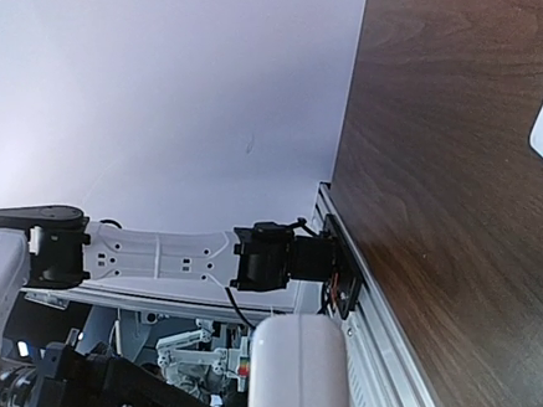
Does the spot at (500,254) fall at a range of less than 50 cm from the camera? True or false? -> true
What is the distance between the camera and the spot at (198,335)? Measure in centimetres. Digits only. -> 138.8
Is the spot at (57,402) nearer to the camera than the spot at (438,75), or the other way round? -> spot at (57,402)
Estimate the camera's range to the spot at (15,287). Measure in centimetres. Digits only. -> 37.2
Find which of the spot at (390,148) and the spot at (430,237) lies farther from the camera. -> spot at (390,148)
